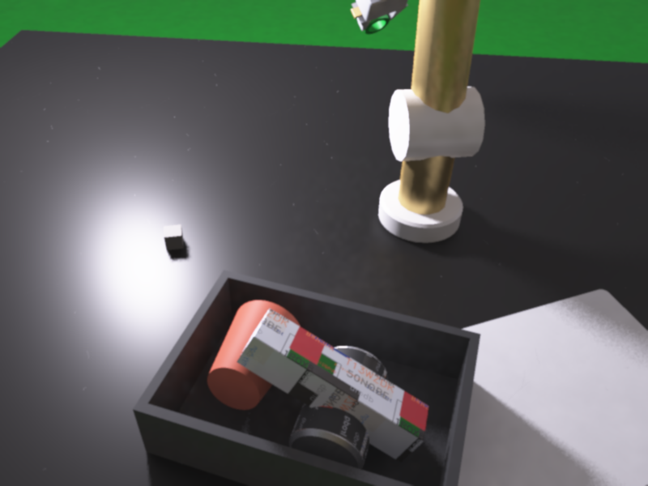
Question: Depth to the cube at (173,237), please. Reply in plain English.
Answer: It's roughly 82.3 centimetres from the lens.

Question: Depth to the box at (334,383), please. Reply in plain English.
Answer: It's roughly 54.9 centimetres from the lens.

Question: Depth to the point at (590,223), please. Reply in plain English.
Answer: It's roughly 90.8 centimetres from the lens.

